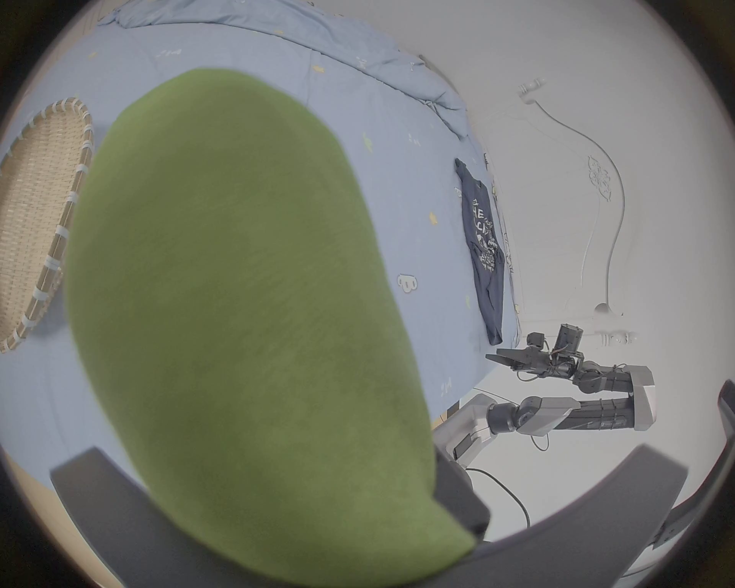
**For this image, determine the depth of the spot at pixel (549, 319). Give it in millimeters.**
I'd estimate 700 millimeters.

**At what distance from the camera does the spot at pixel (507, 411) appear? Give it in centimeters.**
Close to 40.6 centimeters.

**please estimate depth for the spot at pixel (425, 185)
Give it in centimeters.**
I'd say 44.9 centimeters.

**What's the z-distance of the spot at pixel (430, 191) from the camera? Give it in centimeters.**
Looks like 46.2 centimeters.

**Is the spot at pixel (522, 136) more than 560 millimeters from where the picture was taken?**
Yes

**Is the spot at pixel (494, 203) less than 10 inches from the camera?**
No

